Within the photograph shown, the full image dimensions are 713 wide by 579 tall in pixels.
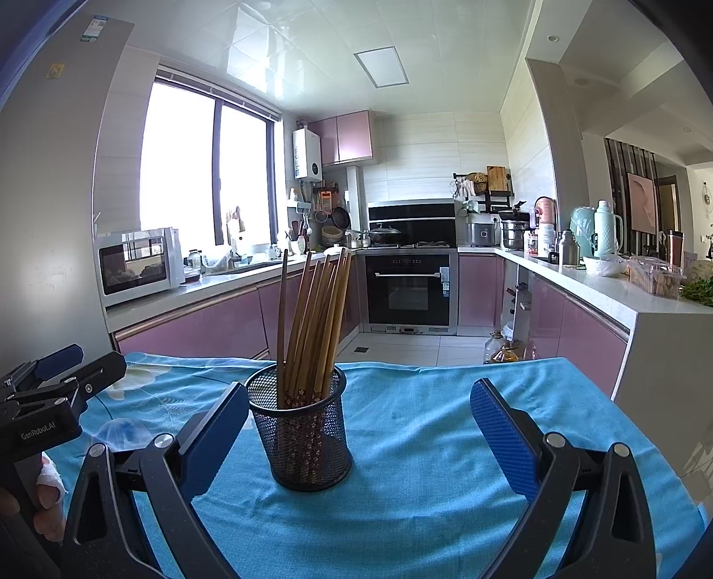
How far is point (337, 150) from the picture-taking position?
258.3cm

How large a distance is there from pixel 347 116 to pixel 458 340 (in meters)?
2.564

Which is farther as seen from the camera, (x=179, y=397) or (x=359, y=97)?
(x=359, y=97)

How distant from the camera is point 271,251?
221.7 cm

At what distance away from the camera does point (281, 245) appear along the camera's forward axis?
2470 mm

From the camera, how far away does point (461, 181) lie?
8.189 feet

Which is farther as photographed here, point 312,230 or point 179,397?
point 312,230

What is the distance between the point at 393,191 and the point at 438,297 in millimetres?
1292

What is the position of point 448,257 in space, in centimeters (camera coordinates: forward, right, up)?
(224.4, 78.4, 44.2)

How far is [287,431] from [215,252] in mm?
1685

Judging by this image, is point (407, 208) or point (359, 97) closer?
point (359, 97)

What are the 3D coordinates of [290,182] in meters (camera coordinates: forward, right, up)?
(2.422, -0.658, 1.234)

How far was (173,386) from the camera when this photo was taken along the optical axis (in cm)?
38.4

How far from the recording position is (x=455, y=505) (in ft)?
0.576

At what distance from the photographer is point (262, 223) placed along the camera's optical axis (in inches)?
93.21

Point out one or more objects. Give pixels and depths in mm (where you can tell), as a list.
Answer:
- chopsticks (312, 321): 266 mm
- microwave (138, 265): 779 mm
- black mesh cup (301, 434)
- oven (410, 290): 2457 mm

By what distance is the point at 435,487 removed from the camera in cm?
20.2

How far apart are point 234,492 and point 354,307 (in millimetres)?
2388
